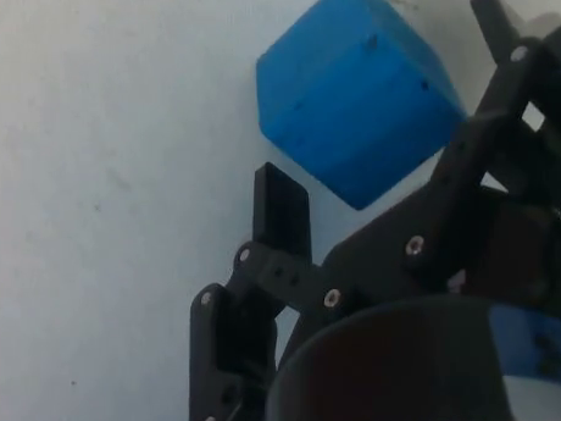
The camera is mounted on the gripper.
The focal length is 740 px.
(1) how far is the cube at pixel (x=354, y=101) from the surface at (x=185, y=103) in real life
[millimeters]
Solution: The distance is about 79 millimeters.
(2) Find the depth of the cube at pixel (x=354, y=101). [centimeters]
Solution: I'd say 23.1 centimeters.
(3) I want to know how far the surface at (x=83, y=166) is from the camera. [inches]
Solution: About 11.7 inches.
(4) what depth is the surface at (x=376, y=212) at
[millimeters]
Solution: Looks like 321 millimeters.
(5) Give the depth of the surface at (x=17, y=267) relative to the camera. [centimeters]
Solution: Roughly 32.8 centimeters.
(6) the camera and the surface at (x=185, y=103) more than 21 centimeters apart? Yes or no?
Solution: Yes
